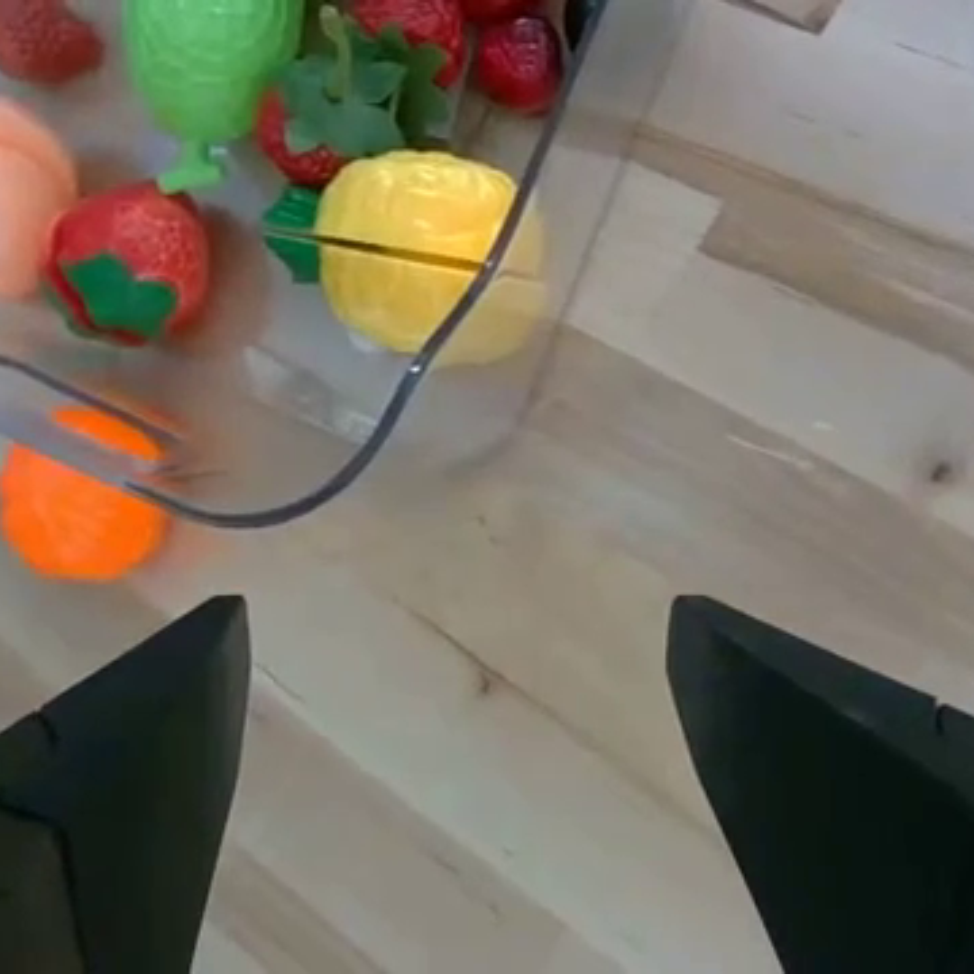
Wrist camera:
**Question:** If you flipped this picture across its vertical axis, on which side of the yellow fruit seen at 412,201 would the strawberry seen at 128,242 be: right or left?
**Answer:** Right.

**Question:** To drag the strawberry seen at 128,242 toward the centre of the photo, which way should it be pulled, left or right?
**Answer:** Right.

